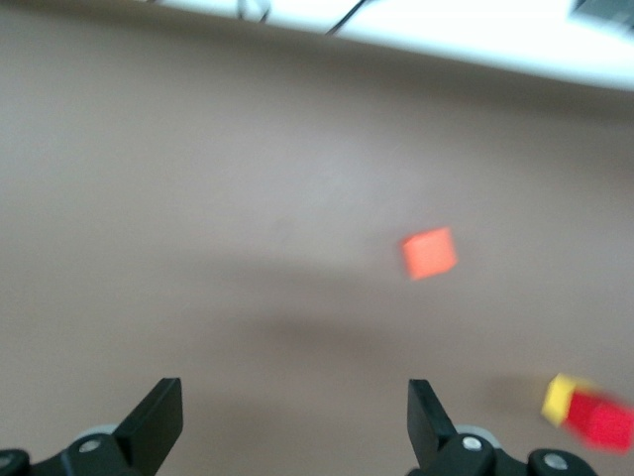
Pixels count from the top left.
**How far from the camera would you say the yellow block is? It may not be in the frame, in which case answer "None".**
0.508 m.

